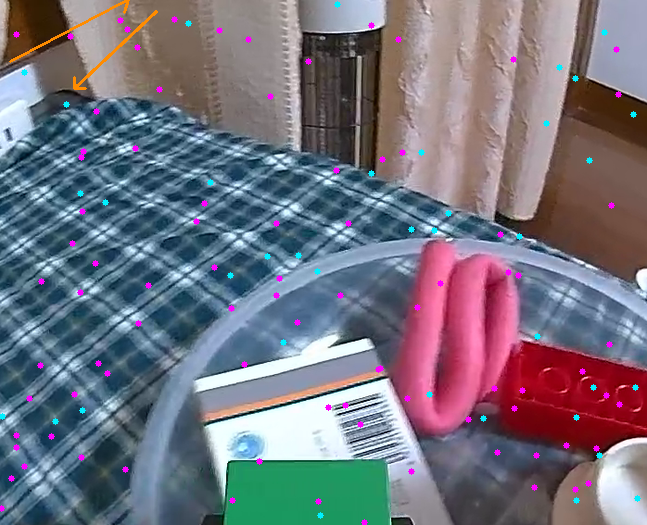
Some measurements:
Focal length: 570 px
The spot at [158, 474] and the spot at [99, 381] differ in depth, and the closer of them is the spot at [158, 474].
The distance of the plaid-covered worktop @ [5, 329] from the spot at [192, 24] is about 36 centimeters.
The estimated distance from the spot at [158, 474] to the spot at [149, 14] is 48 centimeters.
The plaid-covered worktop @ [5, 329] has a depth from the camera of 26 centimeters.
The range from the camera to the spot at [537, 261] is 24 centimeters.
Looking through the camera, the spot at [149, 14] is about 51 centimeters away.
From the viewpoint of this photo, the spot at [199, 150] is 39 centimeters away.
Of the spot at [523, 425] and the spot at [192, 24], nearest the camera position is the spot at [523, 425].
